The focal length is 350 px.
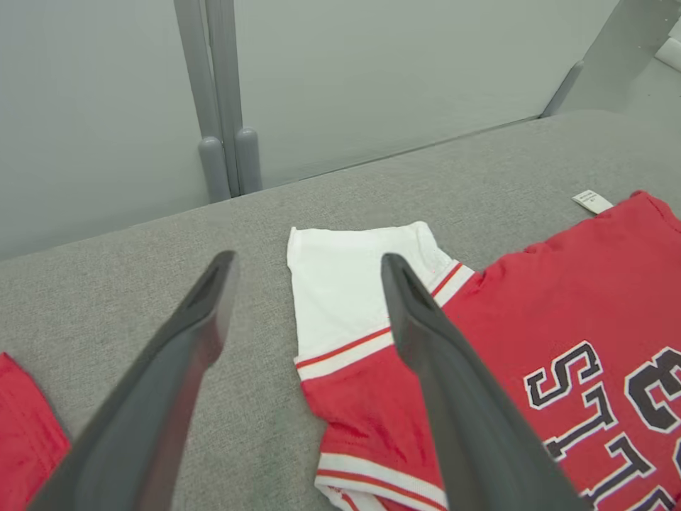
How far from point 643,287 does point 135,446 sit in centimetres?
40.8

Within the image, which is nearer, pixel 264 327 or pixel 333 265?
pixel 264 327

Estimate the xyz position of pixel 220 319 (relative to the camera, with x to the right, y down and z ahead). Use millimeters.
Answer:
(-30, 16, 84)

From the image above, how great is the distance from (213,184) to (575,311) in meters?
0.574

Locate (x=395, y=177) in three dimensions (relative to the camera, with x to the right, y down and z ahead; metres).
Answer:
(0.060, -0.086, 0.386)

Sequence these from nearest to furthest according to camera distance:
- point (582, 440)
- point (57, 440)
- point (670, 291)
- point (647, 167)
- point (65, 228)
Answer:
point (57, 440) < point (582, 440) < point (670, 291) < point (647, 167) < point (65, 228)

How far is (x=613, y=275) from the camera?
0.329 metres

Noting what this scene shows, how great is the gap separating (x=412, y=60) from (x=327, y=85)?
0.605 feet

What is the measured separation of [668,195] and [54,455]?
630 mm

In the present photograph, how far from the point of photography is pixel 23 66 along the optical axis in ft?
1.162

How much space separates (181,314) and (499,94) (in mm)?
1013

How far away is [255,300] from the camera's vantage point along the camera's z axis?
262 mm

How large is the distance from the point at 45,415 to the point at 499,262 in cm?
34.2

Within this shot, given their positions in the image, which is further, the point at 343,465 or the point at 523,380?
the point at 523,380

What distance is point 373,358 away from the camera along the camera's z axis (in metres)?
0.239

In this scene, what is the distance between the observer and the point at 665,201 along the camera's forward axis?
0.422 metres

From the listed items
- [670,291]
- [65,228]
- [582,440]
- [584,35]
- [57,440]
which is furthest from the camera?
[584,35]

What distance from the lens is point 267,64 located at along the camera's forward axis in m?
0.520

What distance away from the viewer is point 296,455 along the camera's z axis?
0.207m

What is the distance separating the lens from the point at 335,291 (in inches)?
10.62

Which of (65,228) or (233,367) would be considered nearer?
(233,367)

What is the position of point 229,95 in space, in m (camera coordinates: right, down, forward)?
(-0.176, -0.257, 0.527)

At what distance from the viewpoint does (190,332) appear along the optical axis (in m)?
0.073
